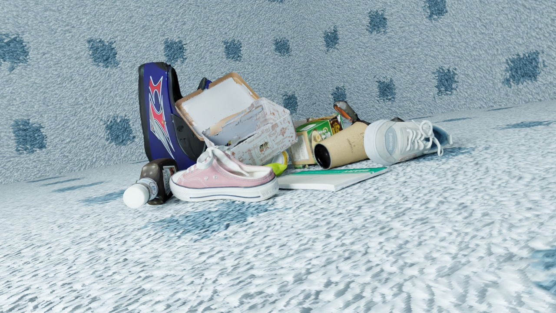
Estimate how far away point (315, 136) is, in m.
0.898
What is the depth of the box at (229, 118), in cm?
91.2
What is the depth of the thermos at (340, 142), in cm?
87.8
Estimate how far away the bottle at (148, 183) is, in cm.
72.4
